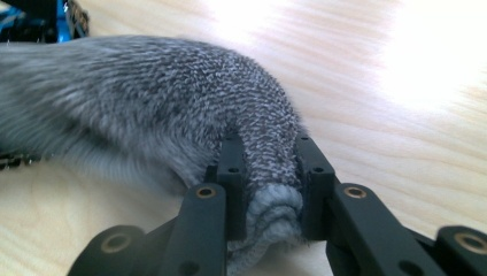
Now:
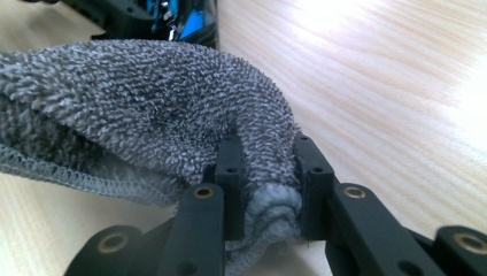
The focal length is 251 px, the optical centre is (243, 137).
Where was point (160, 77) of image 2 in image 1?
moved
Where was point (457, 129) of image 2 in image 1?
[343, 144]
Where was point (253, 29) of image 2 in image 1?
hidden
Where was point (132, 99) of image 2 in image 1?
moved
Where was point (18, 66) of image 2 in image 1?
moved
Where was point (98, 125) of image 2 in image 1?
moved
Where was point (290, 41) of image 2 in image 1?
hidden
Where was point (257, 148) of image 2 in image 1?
moved
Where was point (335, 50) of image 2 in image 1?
hidden
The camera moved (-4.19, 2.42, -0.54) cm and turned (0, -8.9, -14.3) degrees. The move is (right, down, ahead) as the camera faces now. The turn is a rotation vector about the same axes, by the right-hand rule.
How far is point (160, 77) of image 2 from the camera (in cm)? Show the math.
Match in image 1: it moved, so can't triangulate
Depth by eye: about 8.3 cm
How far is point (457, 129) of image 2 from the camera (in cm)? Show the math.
Match in image 1: (343, 144)
Lens distortion: small
Without the rotation = (343, 144) rotated by (0, 8.9, 14.3) degrees = (386, 176)
Disparity in x = 386 - 457 = -71 px
Pixels from centre = 386 - 243 = 143 px
Depth = (focal length * move right - pixels from centre * move ahead) / disparity = (251 * (-4.19) - 143 * (-0.54)) / (-71) = (-1051.69 - (-77.22)) / (-71) = -974.47 / (-71) = 13.7 cm
